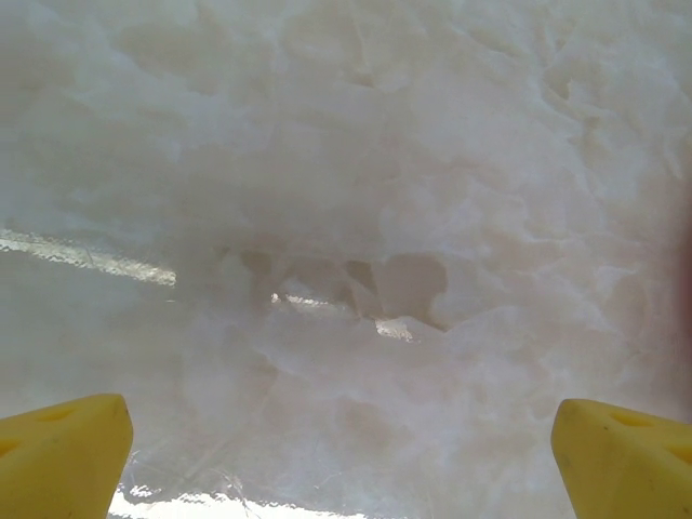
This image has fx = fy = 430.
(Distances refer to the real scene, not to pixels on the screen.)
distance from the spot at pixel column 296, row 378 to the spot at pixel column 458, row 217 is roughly 85mm
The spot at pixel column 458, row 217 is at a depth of 163mm.
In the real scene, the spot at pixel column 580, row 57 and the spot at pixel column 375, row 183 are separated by 109mm, point to point.
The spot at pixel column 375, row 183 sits 155mm from the camera.
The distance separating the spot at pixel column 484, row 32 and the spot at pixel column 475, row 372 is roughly 134mm.
